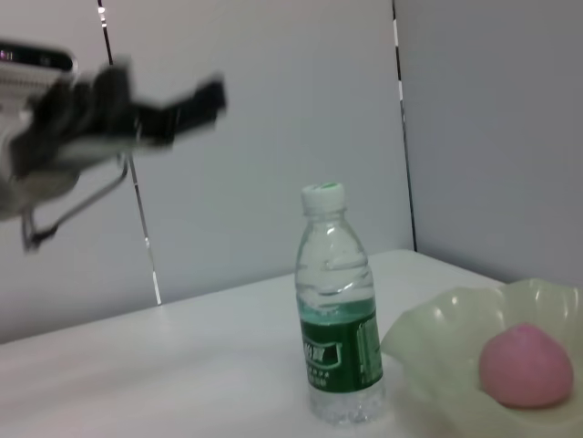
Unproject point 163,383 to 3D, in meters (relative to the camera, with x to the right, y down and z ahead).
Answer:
(-0.127, 0.155, 0.526)

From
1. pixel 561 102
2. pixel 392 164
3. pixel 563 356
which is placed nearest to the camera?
pixel 563 356

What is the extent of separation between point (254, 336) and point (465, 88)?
1.297 feet

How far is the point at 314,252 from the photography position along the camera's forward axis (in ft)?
1.313

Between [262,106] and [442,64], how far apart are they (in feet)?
0.805

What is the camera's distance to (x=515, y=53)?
59.6 centimetres

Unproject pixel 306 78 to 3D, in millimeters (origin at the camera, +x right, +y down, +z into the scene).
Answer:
(12, -200, 783)

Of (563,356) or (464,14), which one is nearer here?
(563,356)

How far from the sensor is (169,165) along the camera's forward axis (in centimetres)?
74.6

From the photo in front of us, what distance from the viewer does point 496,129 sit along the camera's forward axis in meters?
0.648

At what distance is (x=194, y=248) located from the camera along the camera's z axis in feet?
2.554

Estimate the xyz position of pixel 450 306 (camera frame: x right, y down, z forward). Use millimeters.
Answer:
(133, 75, 483)

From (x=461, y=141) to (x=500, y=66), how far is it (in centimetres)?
12.1

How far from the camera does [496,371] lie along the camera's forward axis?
0.404 m

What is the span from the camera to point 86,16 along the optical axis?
68.1cm

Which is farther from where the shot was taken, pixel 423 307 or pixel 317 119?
pixel 317 119

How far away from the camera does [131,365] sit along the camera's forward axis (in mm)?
578

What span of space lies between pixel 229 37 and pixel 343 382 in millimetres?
509

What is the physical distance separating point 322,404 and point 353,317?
0.078m

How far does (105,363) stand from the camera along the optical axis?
590 mm

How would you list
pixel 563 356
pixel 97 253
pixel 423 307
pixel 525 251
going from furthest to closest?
pixel 97 253, pixel 525 251, pixel 423 307, pixel 563 356

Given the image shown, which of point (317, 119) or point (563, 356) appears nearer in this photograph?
point (563, 356)

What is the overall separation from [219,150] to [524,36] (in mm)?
401
